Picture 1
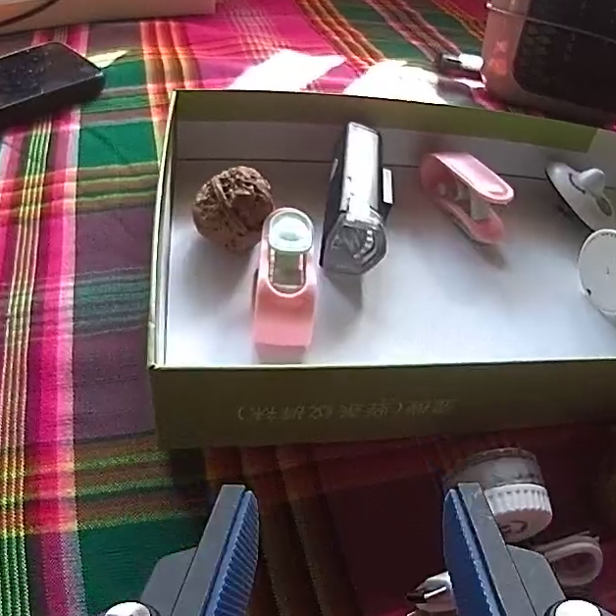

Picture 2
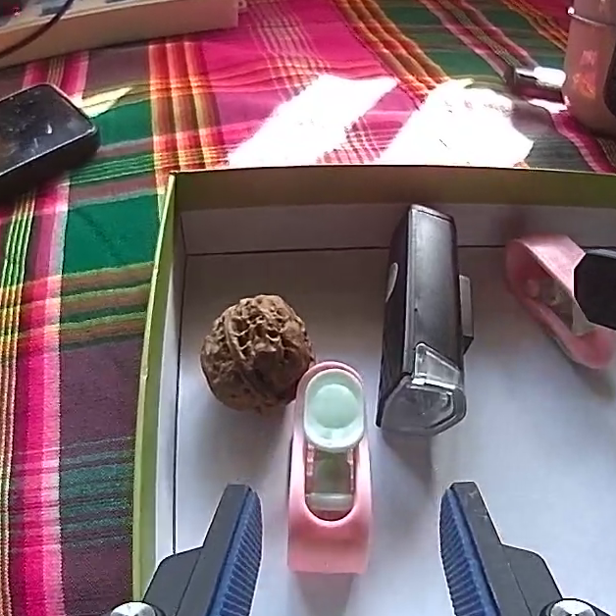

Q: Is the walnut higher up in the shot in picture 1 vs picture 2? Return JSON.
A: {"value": "yes"}
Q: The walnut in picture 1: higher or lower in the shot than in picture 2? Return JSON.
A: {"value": "higher"}
